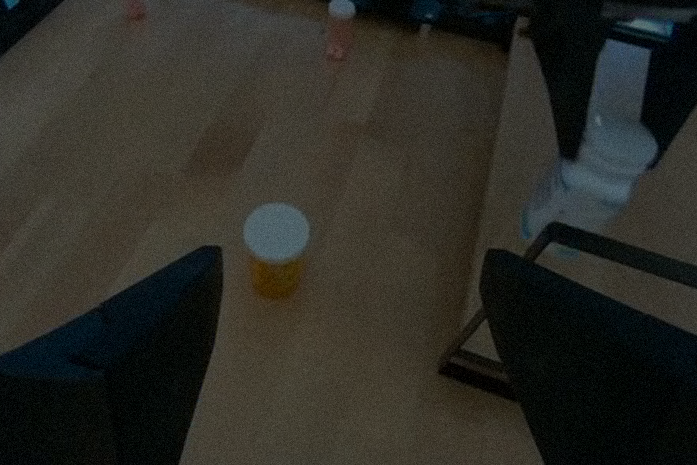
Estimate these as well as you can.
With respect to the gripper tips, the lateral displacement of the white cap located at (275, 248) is 1.3 in left.
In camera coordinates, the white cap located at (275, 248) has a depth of 13.2 in.
